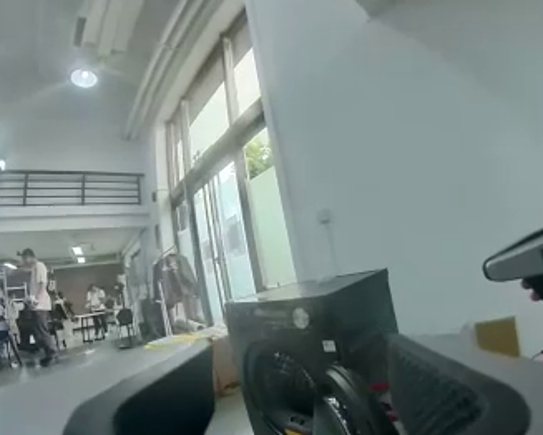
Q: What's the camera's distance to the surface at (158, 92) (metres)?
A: 4.84 m
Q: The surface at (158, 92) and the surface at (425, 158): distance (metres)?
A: 5.46 m
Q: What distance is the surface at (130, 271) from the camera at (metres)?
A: 5.50 m
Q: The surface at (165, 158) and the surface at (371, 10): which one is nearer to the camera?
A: the surface at (371, 10)
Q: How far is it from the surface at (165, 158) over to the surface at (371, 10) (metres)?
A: 5.11 m
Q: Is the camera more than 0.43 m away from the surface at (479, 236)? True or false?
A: true
